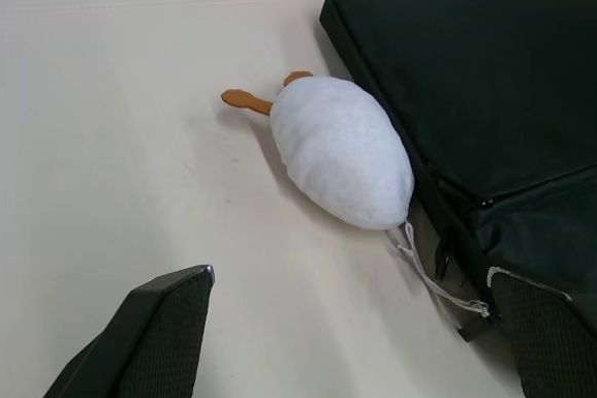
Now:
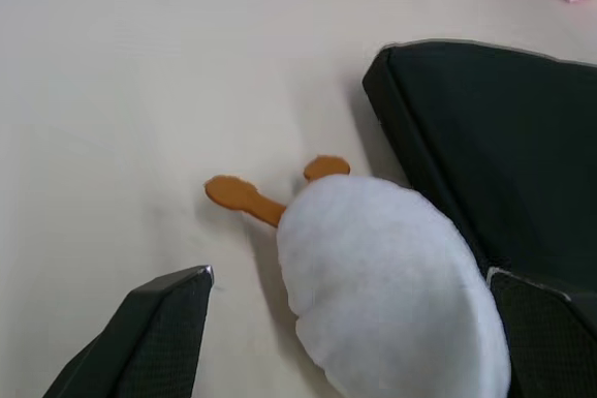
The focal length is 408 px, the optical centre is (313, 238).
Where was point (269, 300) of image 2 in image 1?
[269, 163]
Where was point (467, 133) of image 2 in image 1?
[393, 43]
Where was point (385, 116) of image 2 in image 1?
[337, 39]
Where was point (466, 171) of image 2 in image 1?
[390, 68]
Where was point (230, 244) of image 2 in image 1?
[241, 134]
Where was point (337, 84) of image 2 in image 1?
[302, 20]
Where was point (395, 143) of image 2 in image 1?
[344, 57]
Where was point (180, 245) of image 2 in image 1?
[209, 137]
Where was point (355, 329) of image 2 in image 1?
[318, 158]
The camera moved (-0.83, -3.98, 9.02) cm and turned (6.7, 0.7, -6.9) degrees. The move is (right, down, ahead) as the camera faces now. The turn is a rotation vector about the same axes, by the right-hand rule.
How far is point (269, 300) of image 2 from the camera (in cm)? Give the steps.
Match in image 1: (269, 163)
Lens distortion: small
Corrected for the turn = (269, 163) rotated by (-6.7, -0.7, 6.9) degrees = (271, 206)
Shift in y = 206 - 300 = -94 px
Pixels from centre = 206 - 238 = -32 px
Depth = (focal length * move down - pixels from centre * move ahead) / shift = (408 * (-3.98) - (-32) * 9.02) / (-94) = (-1623.84 - (-288.64)) / (-94) = -1335.2 / (-94) = 14.2 cm
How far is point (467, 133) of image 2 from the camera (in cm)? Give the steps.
Match in image 1: (393, 43)
Lens distortion: small
Corrected for the turn = (393, 43) rotated by (-6.7, -0.7, 6.9) degrees = (403, 109)
Shift in x = 403 - 467 = -64 px
Pixels from centre = 403 - 313 = 90 px
Depth = (focal length * move right - pixels from centre * move ahead) / shift = (408 * (-0.83) - 90 * 9.02) / (-64) = (-338.64 - 811.8) / (-64) = -1150.44 / (-64) = 18.0 cm
